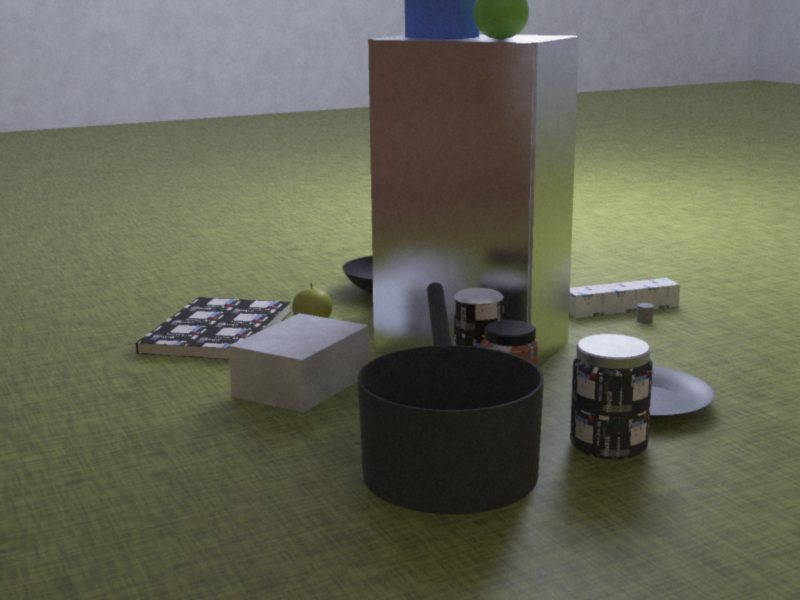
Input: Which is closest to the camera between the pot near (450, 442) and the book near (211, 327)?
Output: That's the pot.
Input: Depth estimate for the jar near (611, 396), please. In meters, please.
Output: 1.19 metres from the camera.
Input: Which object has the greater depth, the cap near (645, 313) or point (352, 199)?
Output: Point (352, 199), I'd say.
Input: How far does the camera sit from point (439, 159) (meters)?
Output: Approximately 1.45 metres.
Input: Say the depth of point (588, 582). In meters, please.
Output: It's about 0.97 metres away.
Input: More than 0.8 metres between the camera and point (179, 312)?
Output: Yes.
